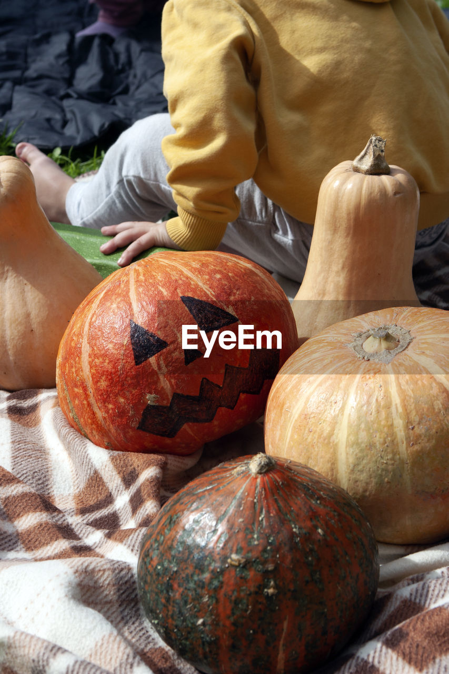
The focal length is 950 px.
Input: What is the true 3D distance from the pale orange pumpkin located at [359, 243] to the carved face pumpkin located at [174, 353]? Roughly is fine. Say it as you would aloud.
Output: Two hundred forty-one millimetres
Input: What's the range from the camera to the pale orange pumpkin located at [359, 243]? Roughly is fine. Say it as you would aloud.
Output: Nine hundred sixty-seven millimetres
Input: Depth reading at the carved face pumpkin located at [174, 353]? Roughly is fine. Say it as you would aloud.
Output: Eight hundred fifty-four millimetres
